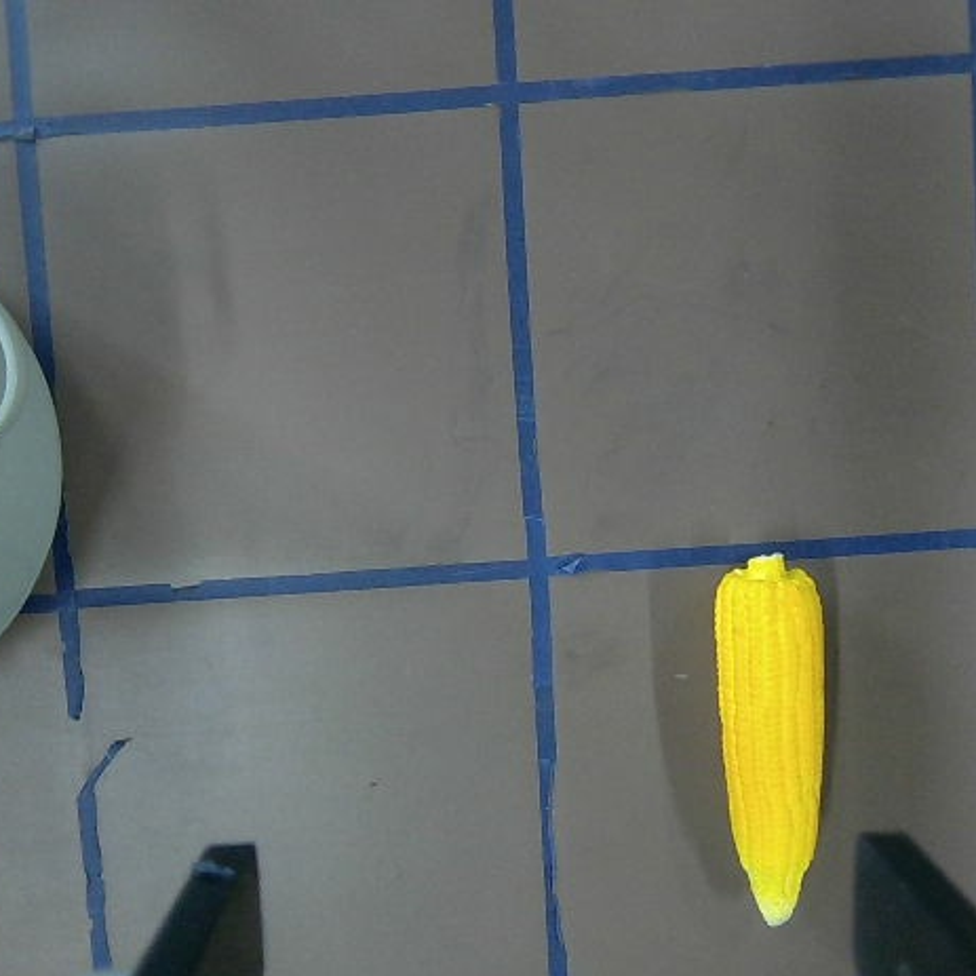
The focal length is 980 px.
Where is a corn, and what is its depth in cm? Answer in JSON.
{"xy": [766, 612], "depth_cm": 46.2}
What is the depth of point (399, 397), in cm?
49.6
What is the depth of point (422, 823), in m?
0.515
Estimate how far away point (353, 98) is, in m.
0.484
